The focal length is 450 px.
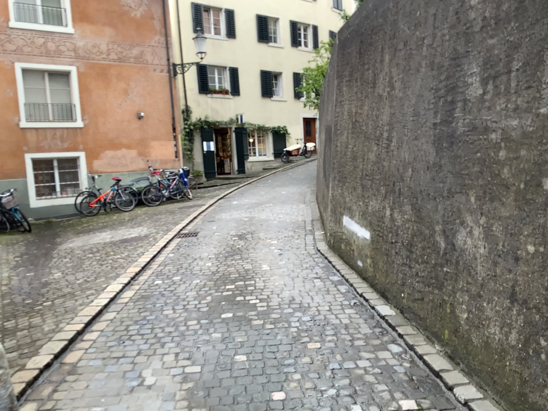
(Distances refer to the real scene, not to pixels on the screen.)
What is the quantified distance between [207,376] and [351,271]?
237 cm

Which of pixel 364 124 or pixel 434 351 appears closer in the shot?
pixel 434 351

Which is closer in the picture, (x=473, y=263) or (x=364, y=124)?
(x=473, y=263)

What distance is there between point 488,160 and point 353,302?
1.95 metres

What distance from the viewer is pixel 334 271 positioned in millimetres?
4938

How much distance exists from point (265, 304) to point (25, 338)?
77.0 inches

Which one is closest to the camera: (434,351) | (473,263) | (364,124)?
(473,263)

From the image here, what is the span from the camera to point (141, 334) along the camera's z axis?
3566 millimetres

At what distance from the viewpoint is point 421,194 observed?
3258 mm

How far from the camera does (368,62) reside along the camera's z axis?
4.48 meters

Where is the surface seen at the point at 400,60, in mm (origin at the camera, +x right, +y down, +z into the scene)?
(1070, -1192, 3697)

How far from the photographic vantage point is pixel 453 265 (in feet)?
9.27

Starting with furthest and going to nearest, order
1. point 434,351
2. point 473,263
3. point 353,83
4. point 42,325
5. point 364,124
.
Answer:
point 353,83, point 364,124, point 42,325, point 434,351, point 473,263

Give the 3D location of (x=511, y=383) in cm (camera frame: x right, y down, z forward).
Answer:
(122, 89, 227)

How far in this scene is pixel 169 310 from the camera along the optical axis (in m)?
4.07

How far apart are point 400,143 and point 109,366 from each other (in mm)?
2727

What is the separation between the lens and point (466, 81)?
2.74m

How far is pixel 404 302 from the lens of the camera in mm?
3531

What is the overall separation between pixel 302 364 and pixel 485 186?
1.59 meters

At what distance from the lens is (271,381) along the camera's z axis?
109 inches

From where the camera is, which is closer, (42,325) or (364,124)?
(42,325)

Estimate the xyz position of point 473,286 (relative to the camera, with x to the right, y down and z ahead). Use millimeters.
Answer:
(1180, 470, 2619)

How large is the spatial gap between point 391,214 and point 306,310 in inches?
43.4
